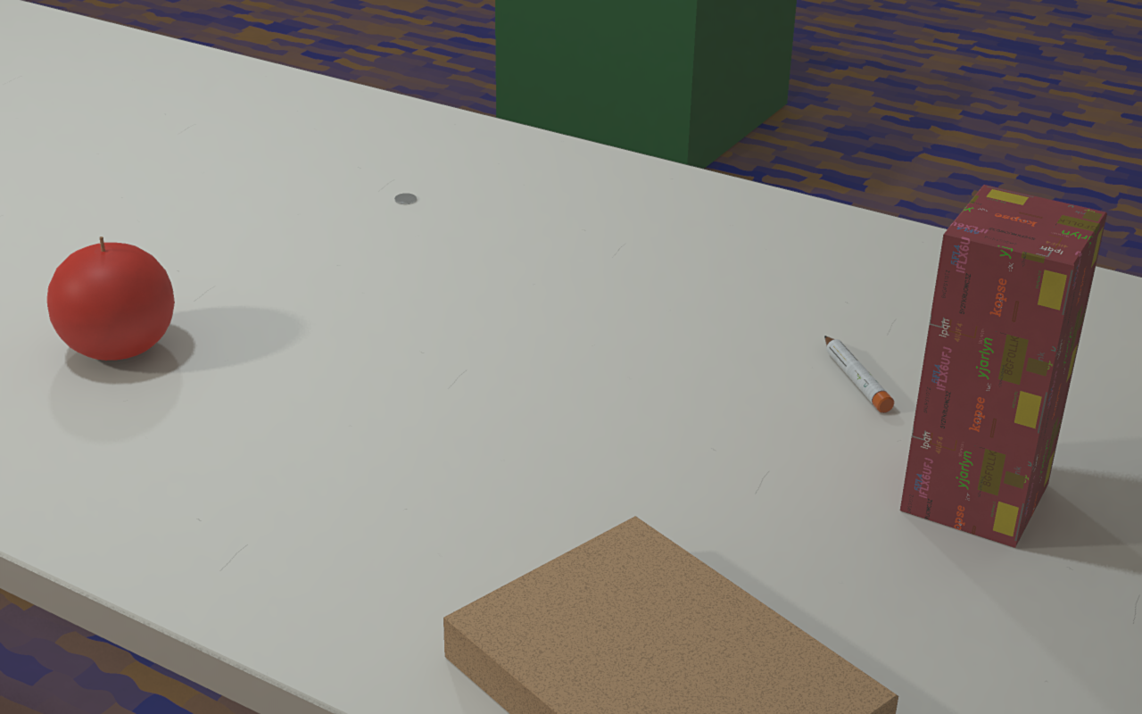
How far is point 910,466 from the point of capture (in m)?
0.902

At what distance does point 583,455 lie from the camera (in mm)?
966

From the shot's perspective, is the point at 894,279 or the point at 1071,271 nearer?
the point at 1071,271

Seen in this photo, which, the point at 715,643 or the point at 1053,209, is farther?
the point at 1053,209

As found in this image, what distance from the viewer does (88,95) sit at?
1.468m

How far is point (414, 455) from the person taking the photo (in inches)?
37.91

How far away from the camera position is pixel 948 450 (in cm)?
88.4

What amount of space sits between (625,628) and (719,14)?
2.183 metres

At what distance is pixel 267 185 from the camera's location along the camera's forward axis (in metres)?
1.302

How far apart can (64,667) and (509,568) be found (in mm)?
1058

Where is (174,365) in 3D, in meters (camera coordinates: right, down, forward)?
(-0.272, 0.006, 1.051)

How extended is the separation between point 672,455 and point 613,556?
0.482ft

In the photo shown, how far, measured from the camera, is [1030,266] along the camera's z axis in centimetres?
80.8

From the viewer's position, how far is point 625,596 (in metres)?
0.806

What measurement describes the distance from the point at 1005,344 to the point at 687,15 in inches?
78.47

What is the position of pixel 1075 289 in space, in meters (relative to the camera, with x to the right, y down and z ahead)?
(0.271, -0.036, 0.823)

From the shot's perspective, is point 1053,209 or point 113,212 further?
point 113,212
